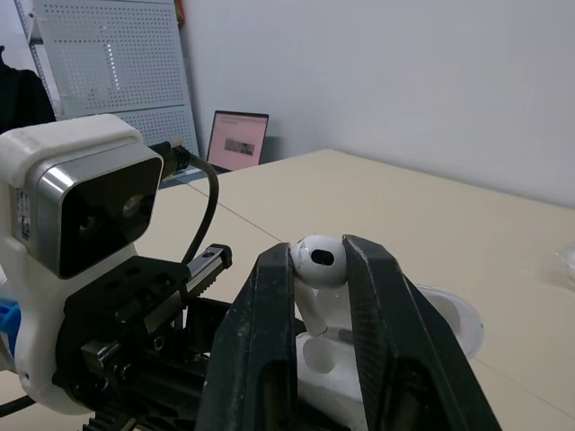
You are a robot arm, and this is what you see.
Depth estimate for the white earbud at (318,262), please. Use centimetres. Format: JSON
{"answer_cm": 9.4}
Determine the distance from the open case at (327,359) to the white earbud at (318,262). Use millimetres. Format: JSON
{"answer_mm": 30}
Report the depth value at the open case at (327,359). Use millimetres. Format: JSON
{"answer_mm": 101}
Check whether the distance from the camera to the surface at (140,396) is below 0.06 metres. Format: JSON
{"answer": false}
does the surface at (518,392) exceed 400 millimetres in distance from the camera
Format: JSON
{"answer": false}
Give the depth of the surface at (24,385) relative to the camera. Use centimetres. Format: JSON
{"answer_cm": 12.5}
